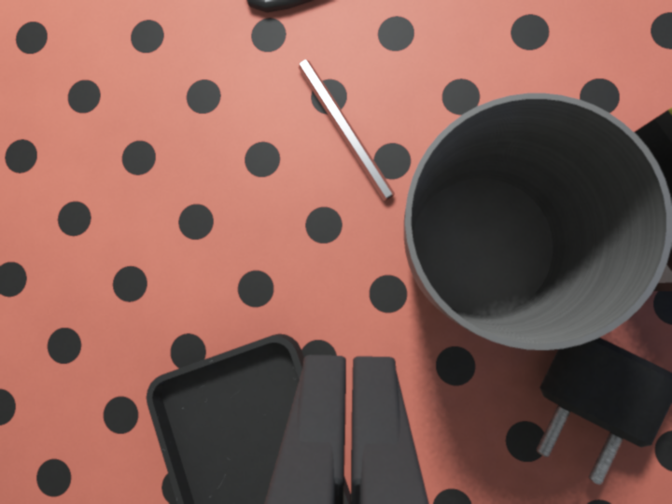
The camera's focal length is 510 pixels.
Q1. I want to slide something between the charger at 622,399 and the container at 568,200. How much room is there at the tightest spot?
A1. 1.4cm

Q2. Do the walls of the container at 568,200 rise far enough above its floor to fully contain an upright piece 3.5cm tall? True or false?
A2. true

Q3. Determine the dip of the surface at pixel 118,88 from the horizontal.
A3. 0 degrees

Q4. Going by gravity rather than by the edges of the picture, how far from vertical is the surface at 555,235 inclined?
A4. 8 degrees

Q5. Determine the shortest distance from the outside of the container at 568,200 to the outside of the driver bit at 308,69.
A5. 1.1cm

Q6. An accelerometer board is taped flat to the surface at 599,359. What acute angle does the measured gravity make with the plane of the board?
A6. 82 degrees

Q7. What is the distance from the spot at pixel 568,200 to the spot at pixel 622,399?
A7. 6.7cm

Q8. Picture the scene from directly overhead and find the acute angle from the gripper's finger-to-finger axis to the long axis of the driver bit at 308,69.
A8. 57 degrees

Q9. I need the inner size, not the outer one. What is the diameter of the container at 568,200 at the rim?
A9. 5.9cm

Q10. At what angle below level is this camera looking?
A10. 83 degrees

